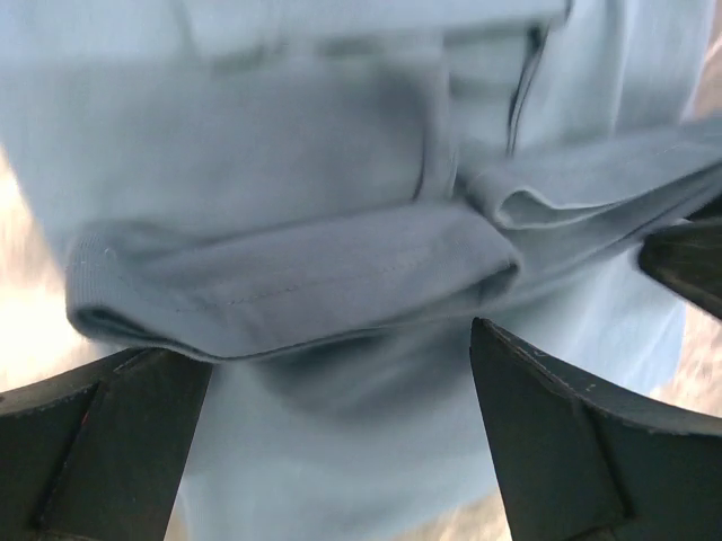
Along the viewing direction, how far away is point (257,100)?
137 millimetres.
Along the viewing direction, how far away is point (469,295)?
162 millimetres.
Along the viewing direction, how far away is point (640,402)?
79 millimetres.
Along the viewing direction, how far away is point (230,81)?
133 millimetres.
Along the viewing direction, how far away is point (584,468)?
73 millimetres.
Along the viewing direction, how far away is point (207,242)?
141 millimetres.
